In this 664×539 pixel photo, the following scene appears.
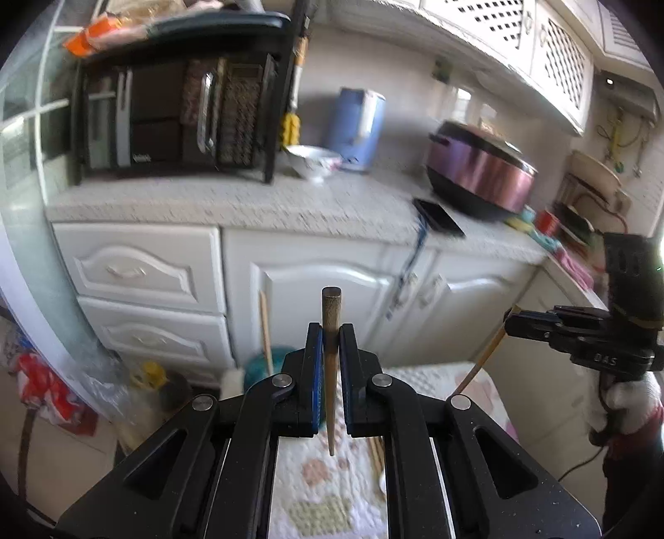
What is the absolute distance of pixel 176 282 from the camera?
459 millimetres

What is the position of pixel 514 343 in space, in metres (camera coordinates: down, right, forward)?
(0.251, 0.645, 0.692)

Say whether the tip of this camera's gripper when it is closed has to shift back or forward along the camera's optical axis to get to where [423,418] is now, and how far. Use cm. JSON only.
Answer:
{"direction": "back", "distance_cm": 7.1}

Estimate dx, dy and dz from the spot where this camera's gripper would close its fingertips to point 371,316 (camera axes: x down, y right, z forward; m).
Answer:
(0.078, 0.107, 0.493)

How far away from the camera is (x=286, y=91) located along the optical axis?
1.248ft

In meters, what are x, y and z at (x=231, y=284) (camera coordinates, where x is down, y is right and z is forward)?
(0.027, -0.204, 0.510)

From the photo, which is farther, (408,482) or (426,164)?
(426,164)

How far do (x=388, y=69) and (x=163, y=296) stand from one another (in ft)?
3.03

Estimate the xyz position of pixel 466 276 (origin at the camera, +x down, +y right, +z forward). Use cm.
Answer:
(1.3, 35.1, 58.7)

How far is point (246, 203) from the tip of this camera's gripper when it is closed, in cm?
33.3

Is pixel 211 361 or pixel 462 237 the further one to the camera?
pixel 211 361

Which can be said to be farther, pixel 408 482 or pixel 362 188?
pixel 362 188

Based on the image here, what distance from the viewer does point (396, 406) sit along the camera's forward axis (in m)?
0.07

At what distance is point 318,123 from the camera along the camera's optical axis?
730 mm

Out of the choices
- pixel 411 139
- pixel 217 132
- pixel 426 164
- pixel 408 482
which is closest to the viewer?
pixel 408 482

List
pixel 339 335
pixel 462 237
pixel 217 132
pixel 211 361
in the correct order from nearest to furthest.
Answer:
pixel 339 335
pixel 217 132
pixel 462 237
pixel 211 361

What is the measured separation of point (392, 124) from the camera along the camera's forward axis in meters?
0.75

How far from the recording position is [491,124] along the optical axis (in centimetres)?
75.2

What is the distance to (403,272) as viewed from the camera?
1.699 ft

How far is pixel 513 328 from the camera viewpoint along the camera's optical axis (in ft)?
0.54

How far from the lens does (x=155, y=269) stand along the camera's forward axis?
433 mm

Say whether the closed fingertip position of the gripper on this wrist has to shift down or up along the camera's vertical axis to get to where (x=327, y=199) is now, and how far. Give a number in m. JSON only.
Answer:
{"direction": "up", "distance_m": 0.170}

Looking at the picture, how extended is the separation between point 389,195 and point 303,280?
287 mm

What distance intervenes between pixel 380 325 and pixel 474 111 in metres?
0.87

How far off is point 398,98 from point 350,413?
3.003ft

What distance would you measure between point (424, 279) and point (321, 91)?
2.110ft

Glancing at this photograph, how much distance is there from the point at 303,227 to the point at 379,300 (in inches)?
10.59
